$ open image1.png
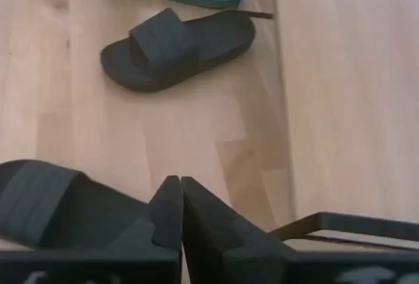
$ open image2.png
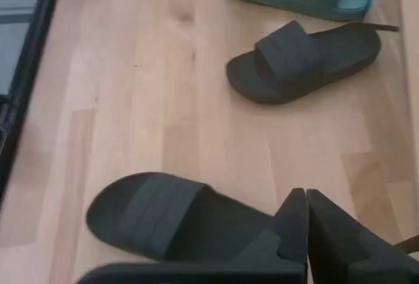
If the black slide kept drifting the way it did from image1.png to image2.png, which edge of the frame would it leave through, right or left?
right
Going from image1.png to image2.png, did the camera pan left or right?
left
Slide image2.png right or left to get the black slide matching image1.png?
left
